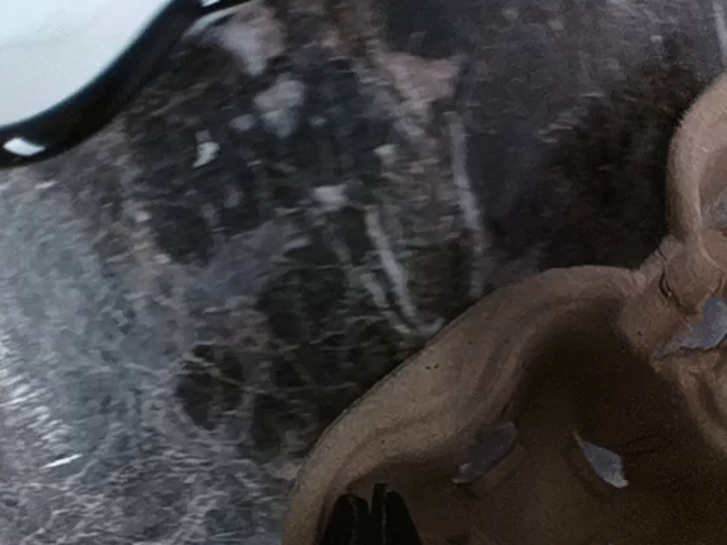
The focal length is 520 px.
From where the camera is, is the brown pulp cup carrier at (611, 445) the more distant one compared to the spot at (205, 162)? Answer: yes
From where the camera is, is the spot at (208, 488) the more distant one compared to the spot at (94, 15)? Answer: yes
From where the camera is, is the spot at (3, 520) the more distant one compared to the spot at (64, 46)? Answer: yes
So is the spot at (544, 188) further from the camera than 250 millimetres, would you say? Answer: no
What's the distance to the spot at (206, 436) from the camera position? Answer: ~106 millimetres
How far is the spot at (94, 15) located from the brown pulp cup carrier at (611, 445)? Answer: ~144 millimetres
